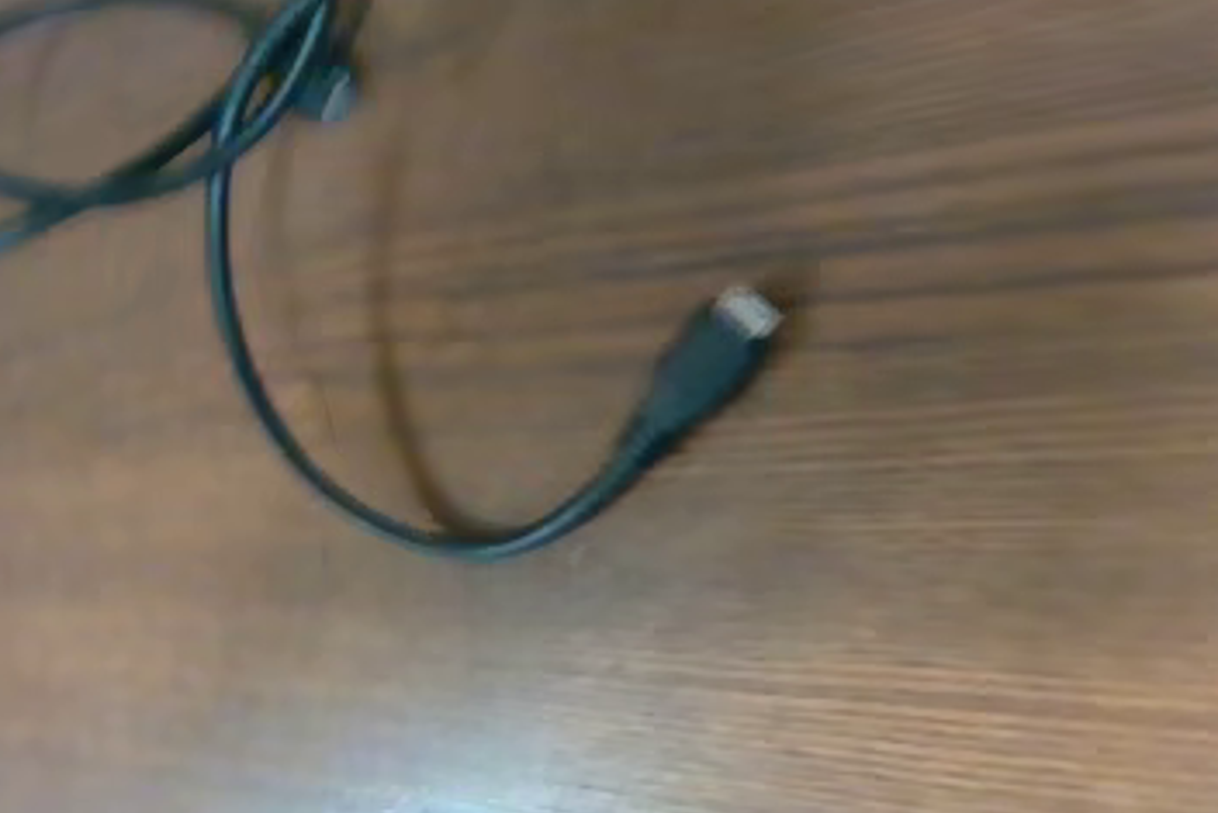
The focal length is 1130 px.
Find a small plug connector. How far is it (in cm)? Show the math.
Location: (714, 354)
Edge pixels: (642, 457), (760, 295)
Size in pixels = sqrt((760 - 642)^2 + (457 - 295)^2) = 200 px
Physical size ≈ 4.3 cm
Depth = focal length * physical size / size in pixels = 1130 * 4.3 / 200 = 24.3 cm
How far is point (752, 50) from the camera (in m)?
0.23
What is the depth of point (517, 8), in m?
0.27
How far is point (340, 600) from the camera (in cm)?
30.4
